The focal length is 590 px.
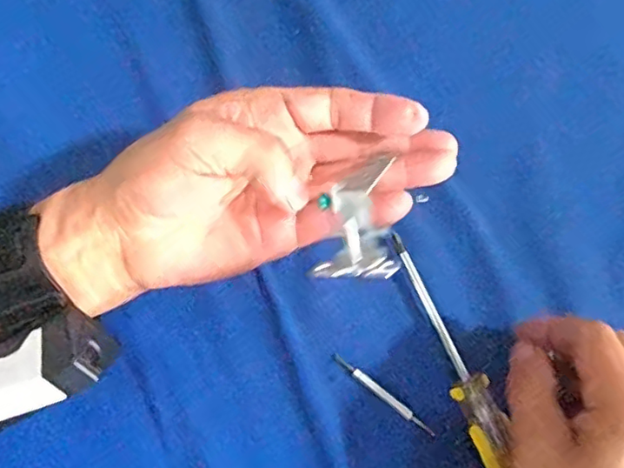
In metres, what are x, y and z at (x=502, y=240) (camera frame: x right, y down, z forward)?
(0.122, 0.004, 0.376)

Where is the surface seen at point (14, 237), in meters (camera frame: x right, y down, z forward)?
(-0.135, 0.002, 0.266)

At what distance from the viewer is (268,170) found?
0.25 meters

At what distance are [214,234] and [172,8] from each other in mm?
317

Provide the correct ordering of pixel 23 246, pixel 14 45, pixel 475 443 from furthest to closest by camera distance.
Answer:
1. pixel 14 45
2. pixel 475 443
3. pixel 23 246

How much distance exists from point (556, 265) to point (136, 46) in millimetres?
393

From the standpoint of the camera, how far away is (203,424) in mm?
380

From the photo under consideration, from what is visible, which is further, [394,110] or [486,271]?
[486,271]

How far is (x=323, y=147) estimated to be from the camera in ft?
0.95

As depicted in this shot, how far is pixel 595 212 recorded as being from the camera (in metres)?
0.38

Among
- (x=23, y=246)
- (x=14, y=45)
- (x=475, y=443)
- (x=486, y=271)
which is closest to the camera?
(x=23, y=246)

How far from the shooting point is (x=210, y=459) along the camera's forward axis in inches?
14.87

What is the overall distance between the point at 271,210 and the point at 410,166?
7.1 centimetres

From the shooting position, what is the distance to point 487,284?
36.4cm

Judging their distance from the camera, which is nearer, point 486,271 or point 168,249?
point 168,249

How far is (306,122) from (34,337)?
155 mm

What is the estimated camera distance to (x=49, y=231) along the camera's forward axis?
10.69 inches

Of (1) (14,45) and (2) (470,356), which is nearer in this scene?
(2) (470,356)

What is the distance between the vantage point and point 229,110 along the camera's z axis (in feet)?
0.89

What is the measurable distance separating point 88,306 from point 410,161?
172 millimetres

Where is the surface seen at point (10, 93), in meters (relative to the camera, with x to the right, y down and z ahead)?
(-0.273, -0.127, 0.532)

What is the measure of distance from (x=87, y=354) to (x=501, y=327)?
23.2cm

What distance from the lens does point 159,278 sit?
28.1 centimetres
